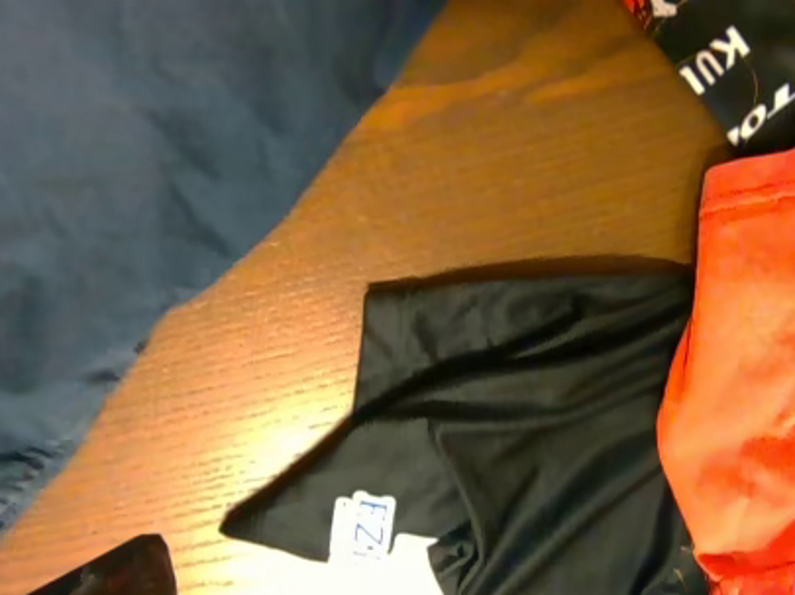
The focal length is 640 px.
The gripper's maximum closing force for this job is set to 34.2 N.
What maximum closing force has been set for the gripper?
The maximum closing force is set to 34.2 N.
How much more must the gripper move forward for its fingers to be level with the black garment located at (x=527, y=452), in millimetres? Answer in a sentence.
The approach-axis offset between the TCP and the black garment located at (x=527, y=452) is 165 mm.
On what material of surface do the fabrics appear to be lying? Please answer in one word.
Wood
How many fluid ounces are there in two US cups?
There are 16 US fluid ounces in two US cups.
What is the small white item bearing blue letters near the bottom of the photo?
A label or tag
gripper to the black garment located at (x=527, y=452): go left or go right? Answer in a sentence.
Aligning the TCP with the black garment located at (x=527, y=452) requires a shift to the right.
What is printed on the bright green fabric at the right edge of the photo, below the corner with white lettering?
That fabric is orange-red, not green
